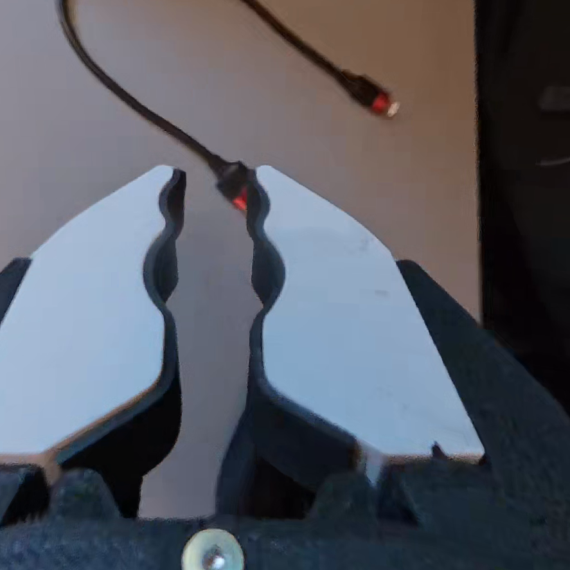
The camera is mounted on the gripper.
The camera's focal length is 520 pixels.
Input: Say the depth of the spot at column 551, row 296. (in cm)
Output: 29.8 cm
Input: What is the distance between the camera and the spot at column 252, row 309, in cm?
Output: 22.5 cm
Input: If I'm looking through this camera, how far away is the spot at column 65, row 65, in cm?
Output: 17.5 cm
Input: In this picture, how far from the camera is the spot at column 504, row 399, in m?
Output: 0.078 m
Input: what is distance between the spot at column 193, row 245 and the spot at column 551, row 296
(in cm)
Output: 19.7 cm
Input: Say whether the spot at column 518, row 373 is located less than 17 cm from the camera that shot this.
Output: Yes
